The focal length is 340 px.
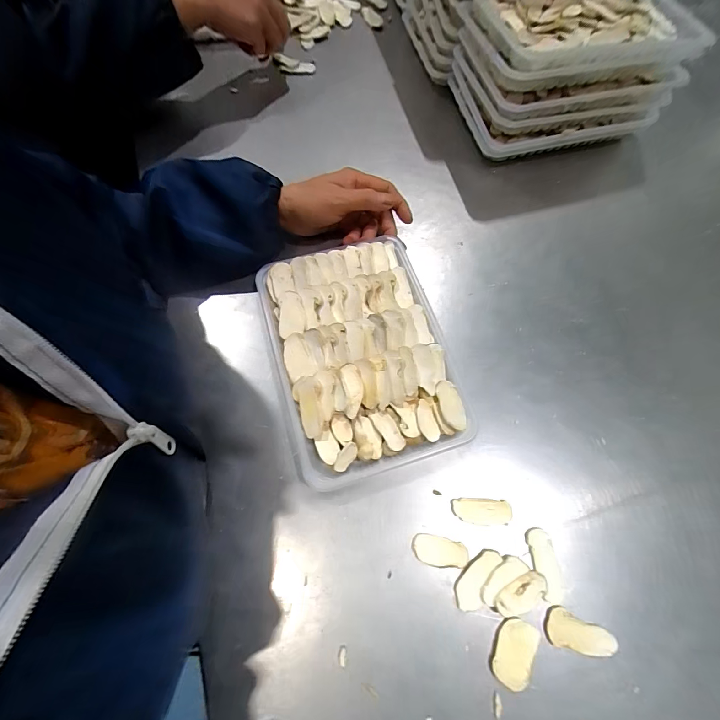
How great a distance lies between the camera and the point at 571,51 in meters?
0.34

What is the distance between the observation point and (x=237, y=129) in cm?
47.7

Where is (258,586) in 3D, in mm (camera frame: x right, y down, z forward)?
(-84, 187, 283)

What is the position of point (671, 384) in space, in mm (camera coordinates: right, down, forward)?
(316, 25, 347)

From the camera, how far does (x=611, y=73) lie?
1.200 ft

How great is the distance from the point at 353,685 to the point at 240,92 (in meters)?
0.69

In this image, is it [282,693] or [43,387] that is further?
[282,693]

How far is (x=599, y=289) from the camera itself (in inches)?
14.97

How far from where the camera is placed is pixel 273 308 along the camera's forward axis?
35.8cm

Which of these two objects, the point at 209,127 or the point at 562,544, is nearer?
the point at 562,544

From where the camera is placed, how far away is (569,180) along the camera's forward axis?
0.49 m

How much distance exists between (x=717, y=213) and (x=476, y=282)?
327mm

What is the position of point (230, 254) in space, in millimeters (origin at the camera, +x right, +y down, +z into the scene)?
(-133, -109, 351)

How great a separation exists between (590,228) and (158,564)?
0.51 metres

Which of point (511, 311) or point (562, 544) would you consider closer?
point (562, 544)

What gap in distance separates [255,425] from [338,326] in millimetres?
124

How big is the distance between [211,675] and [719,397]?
52.3 cm

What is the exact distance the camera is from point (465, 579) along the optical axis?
282mm

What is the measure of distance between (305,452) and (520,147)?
0.45 meters

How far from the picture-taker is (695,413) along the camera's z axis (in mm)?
336

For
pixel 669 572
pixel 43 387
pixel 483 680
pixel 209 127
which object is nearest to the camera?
pixel 43 387

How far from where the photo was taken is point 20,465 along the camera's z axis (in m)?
0.15

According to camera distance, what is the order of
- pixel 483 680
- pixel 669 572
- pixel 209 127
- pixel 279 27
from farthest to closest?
pixel 209 127
pixel 279 27
pixel 669 572
pixel 483 680
